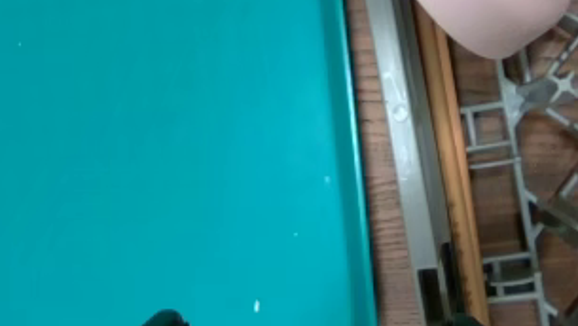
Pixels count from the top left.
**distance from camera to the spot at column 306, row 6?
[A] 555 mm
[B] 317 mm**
B

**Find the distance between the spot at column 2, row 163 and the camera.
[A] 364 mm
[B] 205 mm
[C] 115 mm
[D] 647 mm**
A

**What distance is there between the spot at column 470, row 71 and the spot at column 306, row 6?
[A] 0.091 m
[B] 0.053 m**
A

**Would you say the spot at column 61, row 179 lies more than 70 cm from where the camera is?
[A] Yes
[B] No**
B

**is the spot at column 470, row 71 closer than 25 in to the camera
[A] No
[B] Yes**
B

